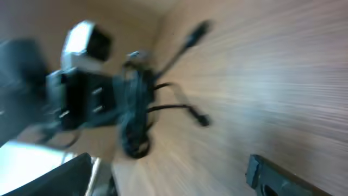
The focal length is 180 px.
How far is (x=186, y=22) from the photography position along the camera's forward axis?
0.583m

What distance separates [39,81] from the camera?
0.237 m

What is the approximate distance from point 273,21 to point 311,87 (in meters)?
0.129

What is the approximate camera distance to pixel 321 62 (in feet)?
0.640

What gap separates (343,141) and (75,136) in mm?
893

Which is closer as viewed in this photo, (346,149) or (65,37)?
(346,149)

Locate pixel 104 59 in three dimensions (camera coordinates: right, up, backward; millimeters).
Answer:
(-94, 52, -246)

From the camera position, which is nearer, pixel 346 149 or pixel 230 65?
pixel 346 149

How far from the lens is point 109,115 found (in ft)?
0.646

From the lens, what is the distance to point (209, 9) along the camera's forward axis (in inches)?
18.43

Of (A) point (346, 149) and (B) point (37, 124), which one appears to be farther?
(B) point (37, 124)

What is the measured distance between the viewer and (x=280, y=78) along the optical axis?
23.3 cm

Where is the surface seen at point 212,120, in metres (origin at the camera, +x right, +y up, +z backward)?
(0.074, -0.042, -0.326)

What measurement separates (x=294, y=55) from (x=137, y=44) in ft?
2.508

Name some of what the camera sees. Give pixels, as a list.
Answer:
- cables [136,117]

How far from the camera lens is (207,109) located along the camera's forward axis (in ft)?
1.139

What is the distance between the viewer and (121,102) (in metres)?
0.200

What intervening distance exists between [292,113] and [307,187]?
0.572 ft
